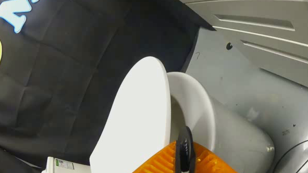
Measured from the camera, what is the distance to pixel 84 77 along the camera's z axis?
0.941m

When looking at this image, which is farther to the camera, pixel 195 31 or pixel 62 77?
pixel 195 31

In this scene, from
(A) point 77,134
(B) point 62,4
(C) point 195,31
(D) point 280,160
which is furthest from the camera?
(C) point 195,31

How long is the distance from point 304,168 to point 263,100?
33.6 cm

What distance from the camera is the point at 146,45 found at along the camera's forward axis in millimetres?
1021

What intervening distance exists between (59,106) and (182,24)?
1.012 meters

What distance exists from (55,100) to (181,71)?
836mm

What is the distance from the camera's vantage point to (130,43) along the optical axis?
38.72 inches

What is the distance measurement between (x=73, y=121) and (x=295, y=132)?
111.1 centimetres

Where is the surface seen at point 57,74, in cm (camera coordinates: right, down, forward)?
(-57.0, -6.2, 88.6)

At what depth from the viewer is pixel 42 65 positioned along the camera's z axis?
33.28 inches

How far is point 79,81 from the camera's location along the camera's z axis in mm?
936

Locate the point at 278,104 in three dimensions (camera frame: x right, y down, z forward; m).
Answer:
(0.421, 0.083, 0.473)

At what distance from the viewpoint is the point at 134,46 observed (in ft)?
3.264

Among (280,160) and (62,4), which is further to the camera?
(62,4)

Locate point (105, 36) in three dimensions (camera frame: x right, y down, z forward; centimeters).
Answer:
(-28.8, -31.9, 92.8)

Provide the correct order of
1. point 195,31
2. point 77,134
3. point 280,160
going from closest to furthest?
point 280,160 → point 77,134 → point 195,31

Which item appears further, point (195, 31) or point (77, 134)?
point (195, 31)

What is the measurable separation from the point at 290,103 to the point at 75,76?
1041 millimetres

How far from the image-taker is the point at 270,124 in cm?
47.3

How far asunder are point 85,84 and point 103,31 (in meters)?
0.364

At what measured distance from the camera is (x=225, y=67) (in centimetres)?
76.0

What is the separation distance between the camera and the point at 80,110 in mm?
972
